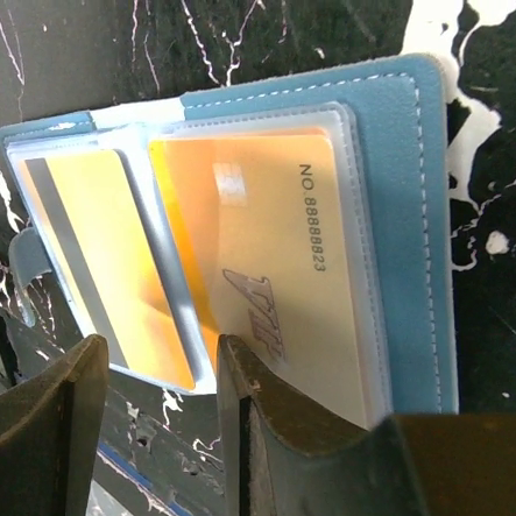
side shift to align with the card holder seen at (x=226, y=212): 1.8 centimetres to the right
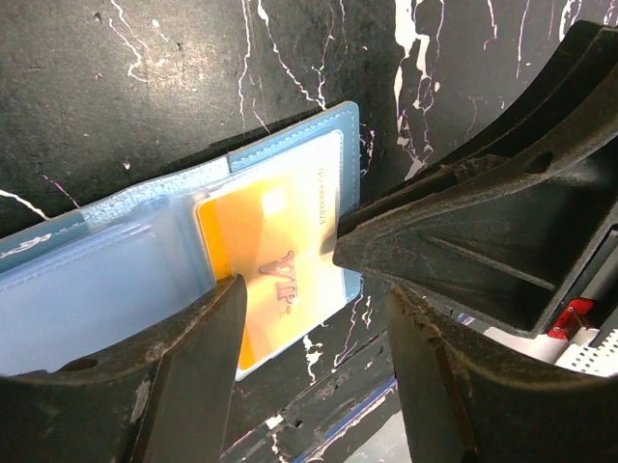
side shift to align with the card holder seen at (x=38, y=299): 7.4 centimetres to the left
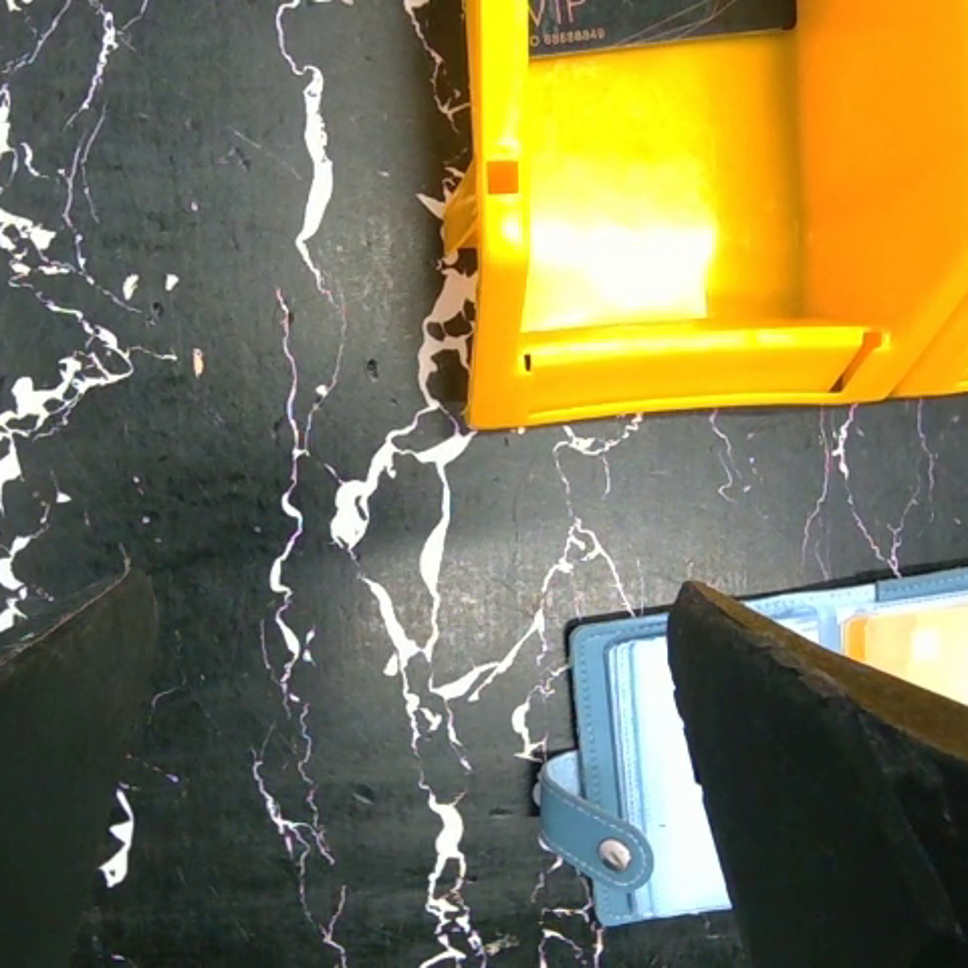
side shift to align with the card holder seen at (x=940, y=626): 16.9 centimetres to the right
